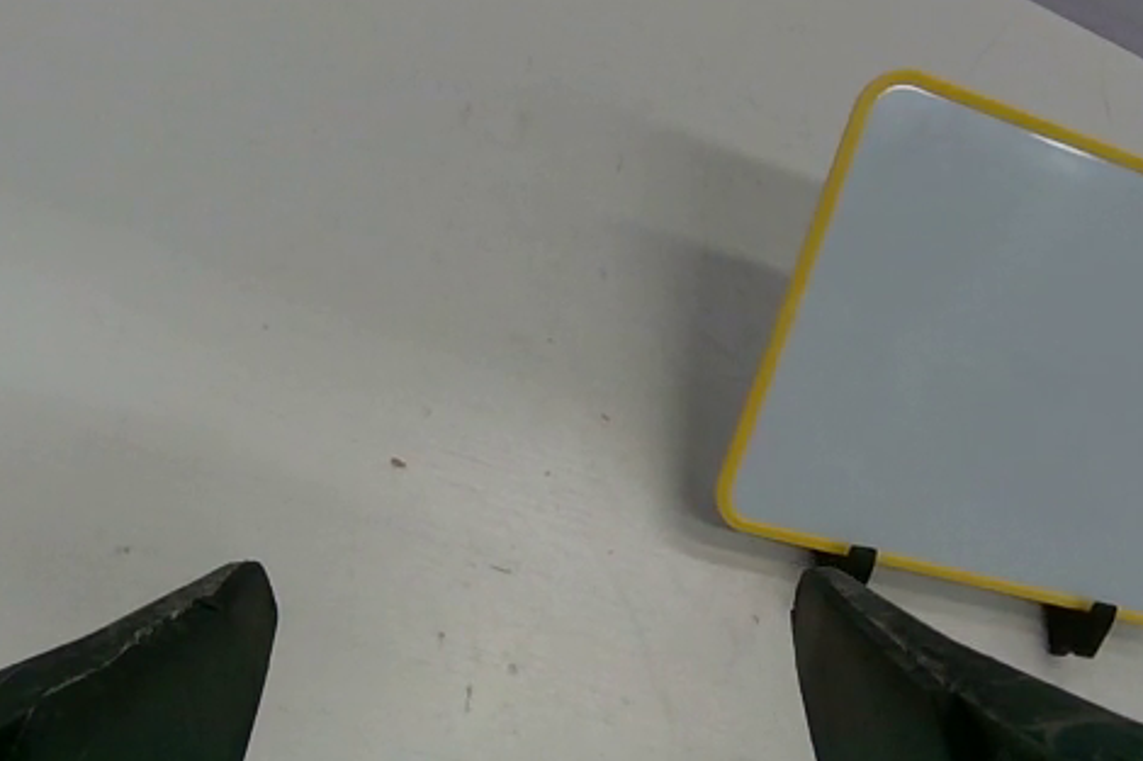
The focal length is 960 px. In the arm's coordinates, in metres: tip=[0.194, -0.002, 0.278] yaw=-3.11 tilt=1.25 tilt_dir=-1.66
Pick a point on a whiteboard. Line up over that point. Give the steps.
Whiteboard: pixel (1054, 365)
Going straight down, the gripper lands at: (333, 731)
Error right in the picture ≈ 0.305 m
Error up in the picture ≈ 0.168 m
Picture right, in the arm's axes = (cos(yaw), sin(yaw)) = (cos(-3.11), sin(-3.11)) = (-1.000, -0.032)
Picture up, in the arm's axes = (-sin(yaw), cos(yaw)) = (0.032, -1.000)
Move = error right × picture right + error up × picture up = 0.305 × (-1.000, -0.032) + 0.168 × (0.032, -1.000) = (-0.300, -0.178) m
Goal = tip + move = (0.194, -0.002) + (-0.300, -0.178) = (-0.106, -0.180) m
Length of the move = √((-0.300)² + (-0.178)²) = 0.349 m
Lined up to begin with (within 0.02 m)? 0.349 ≥ 0.02, so no
